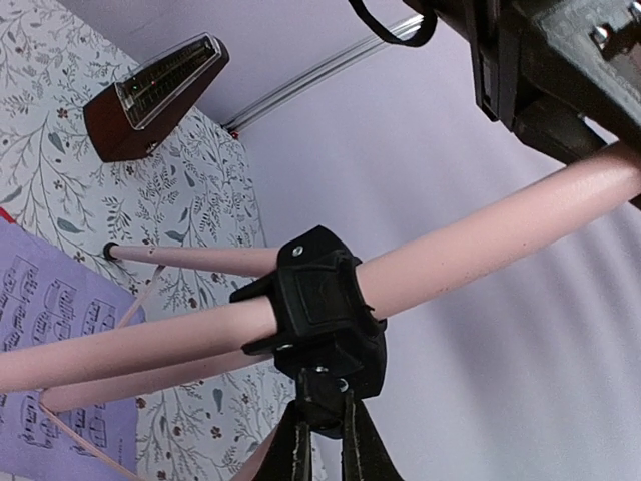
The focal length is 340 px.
point 487,434 to point 261,231 dist (centimetres) ... 57.0
depth at point 261,231 (centimetres) ... 70.7
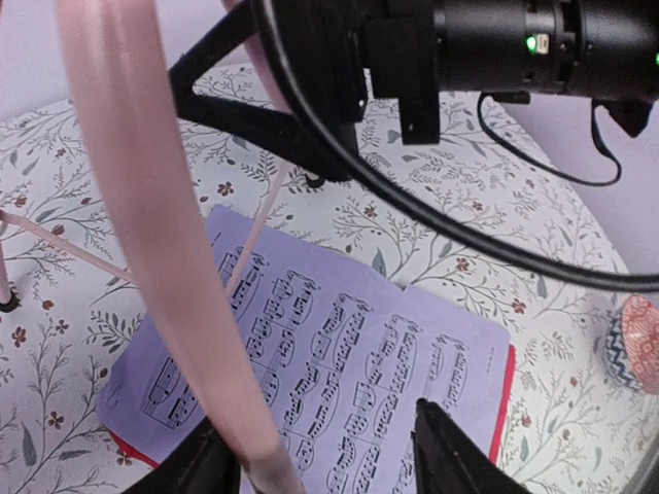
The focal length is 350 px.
point 287,138 to point 413,31 dist (centimetres) ... 5.1
depth at point 583,444 (centimetres) ... 24.2
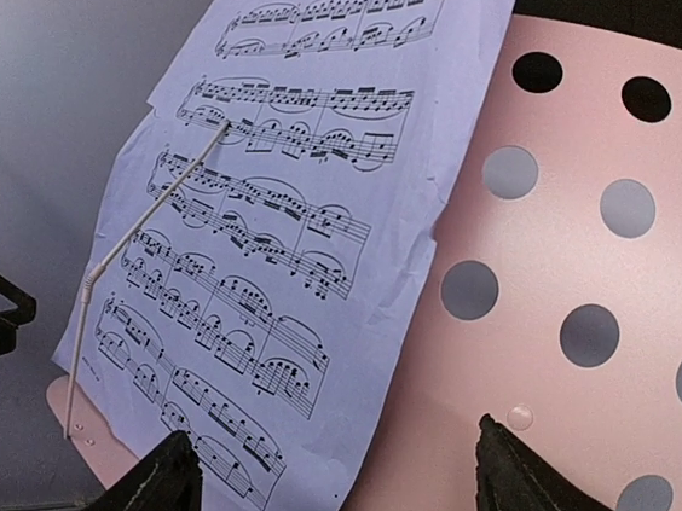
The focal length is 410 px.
point 641,369 to point 341,385 dist (centimetres) ... 10.1
depth at point 552,218 (centimetres) ... 12.6
